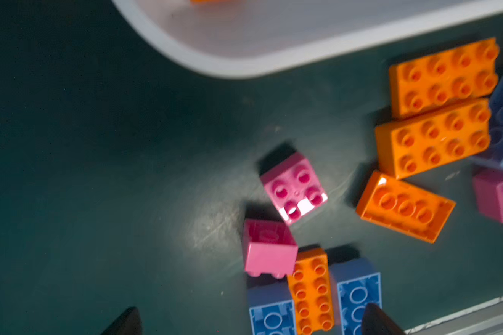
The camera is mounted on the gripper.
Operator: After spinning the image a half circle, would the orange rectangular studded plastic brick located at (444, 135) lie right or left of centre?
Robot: Left.
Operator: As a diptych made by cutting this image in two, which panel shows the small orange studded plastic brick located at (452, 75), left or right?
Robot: Right.
